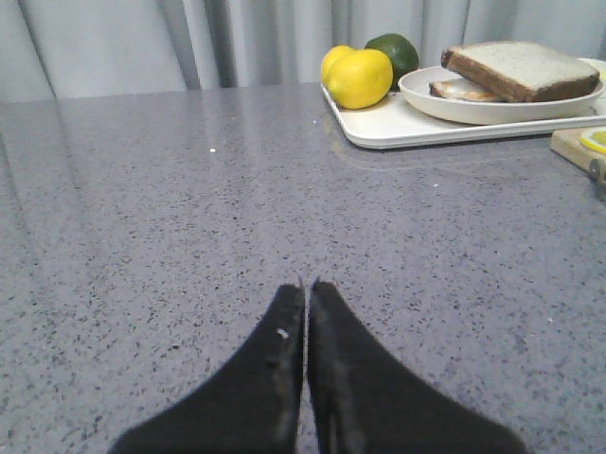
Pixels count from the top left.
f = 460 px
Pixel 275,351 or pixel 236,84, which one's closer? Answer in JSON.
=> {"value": "pixel 275,351"}
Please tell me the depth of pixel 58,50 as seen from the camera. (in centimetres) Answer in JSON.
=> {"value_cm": 65.6}
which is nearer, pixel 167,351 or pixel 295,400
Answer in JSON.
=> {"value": "pixel 295,400"}
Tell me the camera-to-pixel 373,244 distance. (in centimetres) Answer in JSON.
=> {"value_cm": 27.5}
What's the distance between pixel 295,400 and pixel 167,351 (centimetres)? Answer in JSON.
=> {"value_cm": 14.1}
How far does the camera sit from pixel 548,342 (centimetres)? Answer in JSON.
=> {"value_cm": 19.8}
